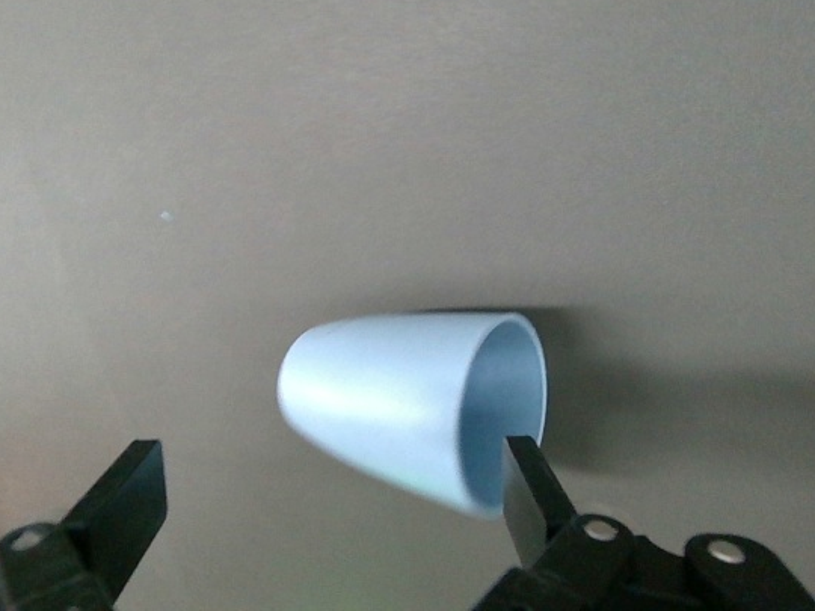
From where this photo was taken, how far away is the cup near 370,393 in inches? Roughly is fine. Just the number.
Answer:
9
